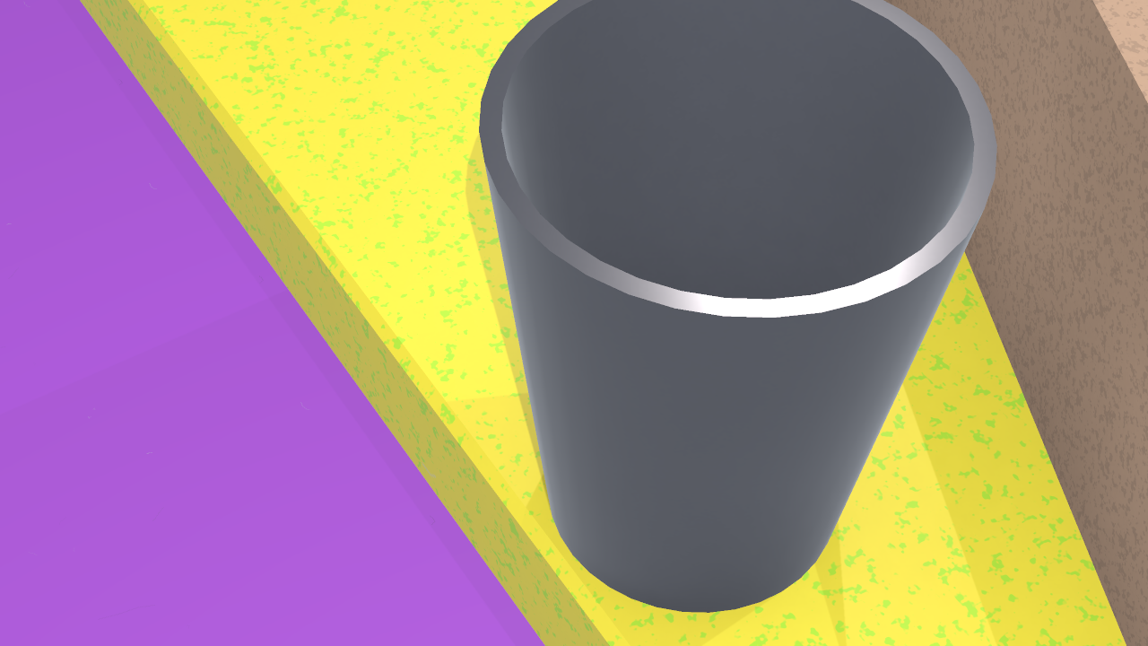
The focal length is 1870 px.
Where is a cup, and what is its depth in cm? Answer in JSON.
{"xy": [723, 201], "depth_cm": 29.8}
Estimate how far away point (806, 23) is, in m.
0.273
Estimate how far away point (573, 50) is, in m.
0.268
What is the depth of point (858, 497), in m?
0.312
